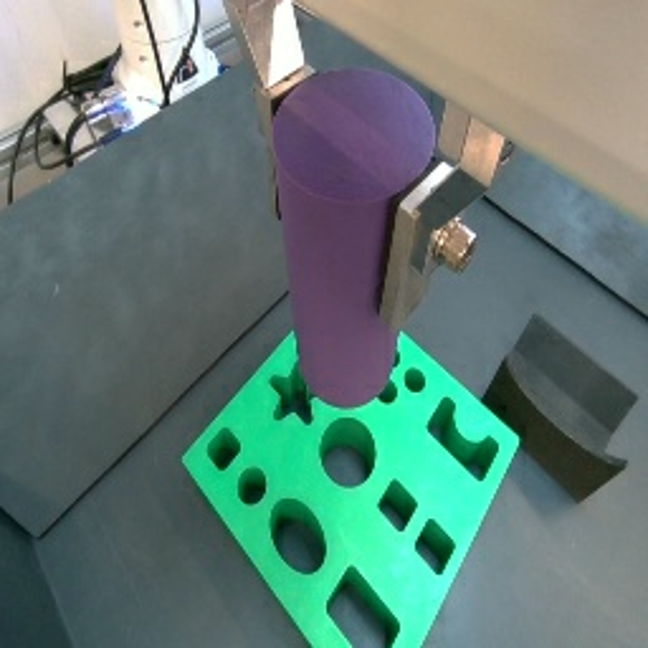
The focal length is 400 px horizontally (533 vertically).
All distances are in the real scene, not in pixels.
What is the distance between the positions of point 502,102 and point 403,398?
0.35 m

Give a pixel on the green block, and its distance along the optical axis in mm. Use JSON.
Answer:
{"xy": [353, 497], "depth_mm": 352}

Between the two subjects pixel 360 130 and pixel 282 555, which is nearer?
pixel 360 130

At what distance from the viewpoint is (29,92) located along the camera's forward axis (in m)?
0.68

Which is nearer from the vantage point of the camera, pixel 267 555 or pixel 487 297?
pixel 267 555

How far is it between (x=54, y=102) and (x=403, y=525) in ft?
2.49

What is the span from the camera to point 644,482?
0.41 metres

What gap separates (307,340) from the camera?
0.16 meters

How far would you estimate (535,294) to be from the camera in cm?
52.1

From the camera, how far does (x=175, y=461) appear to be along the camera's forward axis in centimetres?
41.7

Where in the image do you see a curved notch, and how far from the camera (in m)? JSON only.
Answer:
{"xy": [459, 444], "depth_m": 0.388}

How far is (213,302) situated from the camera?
0.46 metres

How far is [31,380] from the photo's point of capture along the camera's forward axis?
36.3 cm

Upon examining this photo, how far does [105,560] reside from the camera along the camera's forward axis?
372 mm

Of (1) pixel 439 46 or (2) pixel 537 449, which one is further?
(2) pixel 537 449

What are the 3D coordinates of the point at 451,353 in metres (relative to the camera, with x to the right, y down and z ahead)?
(0.164, 0.024, 0.479)

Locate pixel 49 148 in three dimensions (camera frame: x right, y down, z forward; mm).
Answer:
(-467, -235, 686)

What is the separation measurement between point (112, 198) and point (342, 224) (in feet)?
1.20

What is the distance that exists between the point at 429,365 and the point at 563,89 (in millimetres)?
369
